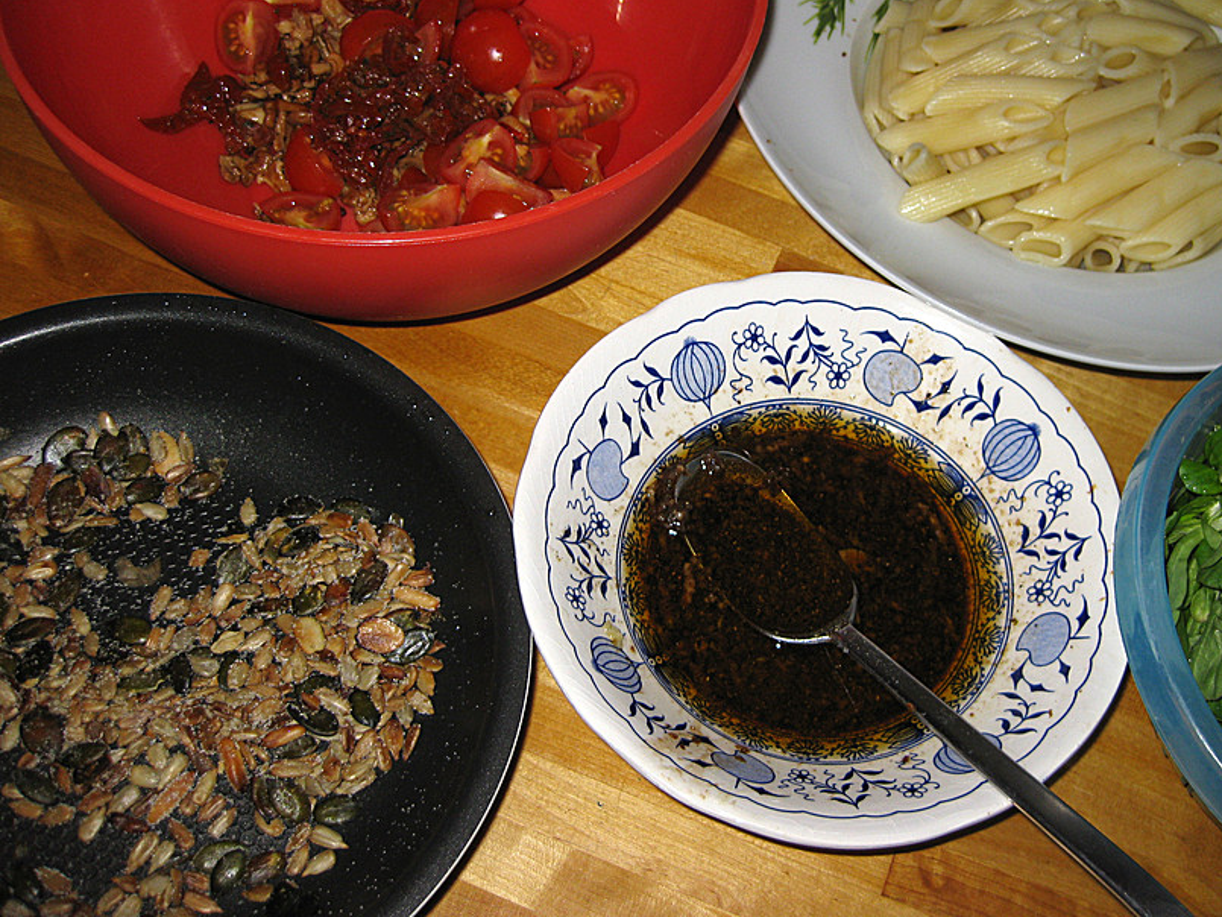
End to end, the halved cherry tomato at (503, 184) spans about 3.1 cm.
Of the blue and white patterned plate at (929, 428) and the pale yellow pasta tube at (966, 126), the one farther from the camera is the pale yellow pasta tube.
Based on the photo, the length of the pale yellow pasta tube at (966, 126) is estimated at 7.6 cm.
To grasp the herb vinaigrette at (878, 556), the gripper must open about 11.7 cm.
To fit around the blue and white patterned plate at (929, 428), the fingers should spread 21.6 cm.
